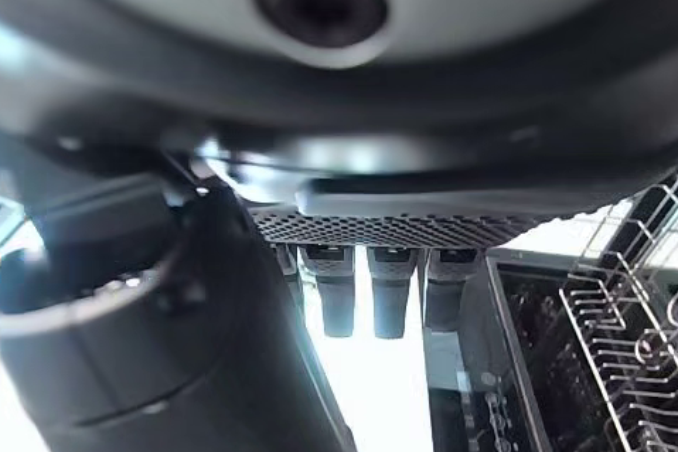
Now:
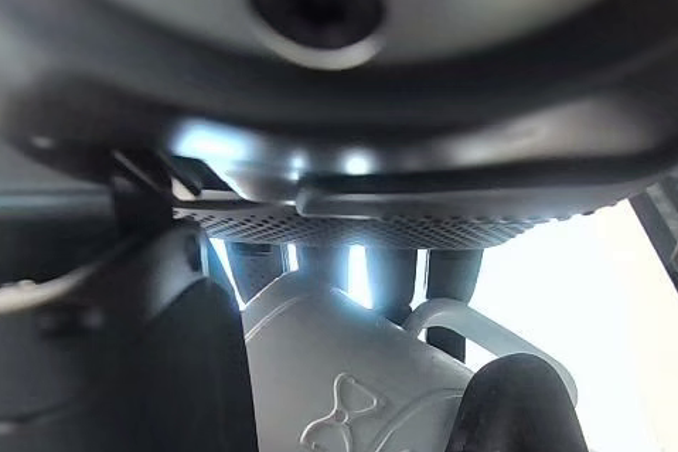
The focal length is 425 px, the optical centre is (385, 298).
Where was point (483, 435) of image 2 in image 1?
out of view
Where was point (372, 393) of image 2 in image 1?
out of view
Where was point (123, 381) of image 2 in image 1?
on the gripper
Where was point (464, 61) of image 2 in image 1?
on the gripper
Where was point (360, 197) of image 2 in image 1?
on the gripper
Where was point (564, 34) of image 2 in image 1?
on the gripper
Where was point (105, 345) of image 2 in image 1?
on the gripper
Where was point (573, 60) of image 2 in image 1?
on the gripper
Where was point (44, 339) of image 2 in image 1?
on the gripper
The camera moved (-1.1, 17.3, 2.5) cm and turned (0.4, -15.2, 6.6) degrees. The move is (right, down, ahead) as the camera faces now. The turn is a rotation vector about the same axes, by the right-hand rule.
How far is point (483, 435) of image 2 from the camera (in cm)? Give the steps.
Match in image 1: out of view, so can't triangulate
Depth: about 8.0 cm
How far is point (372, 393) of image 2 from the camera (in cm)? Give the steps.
Match in image 1: out of view, so can't triangulate
Depth: about 9.3 cm
